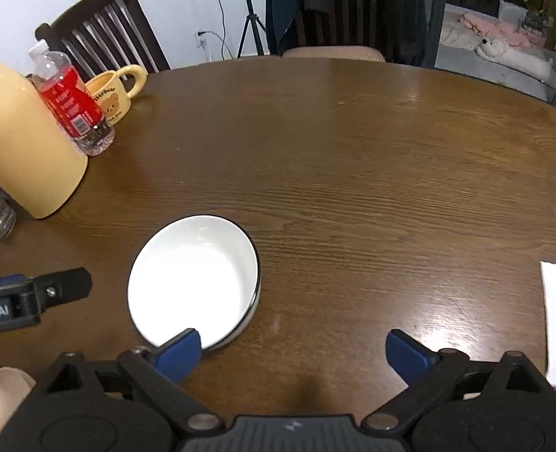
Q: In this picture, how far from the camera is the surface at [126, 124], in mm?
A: Roughly 473 millimeters from the viewpoint.
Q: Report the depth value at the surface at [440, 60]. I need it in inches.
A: It's roughly 70.7 inches from the lens.
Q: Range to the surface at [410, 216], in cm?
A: It's roughly 29.5 centimeters from the lens.
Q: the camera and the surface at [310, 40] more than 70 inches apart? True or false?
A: false
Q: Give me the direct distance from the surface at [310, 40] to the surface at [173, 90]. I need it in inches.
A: My estimate is 29.4 inches.
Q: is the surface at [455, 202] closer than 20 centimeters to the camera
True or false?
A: false
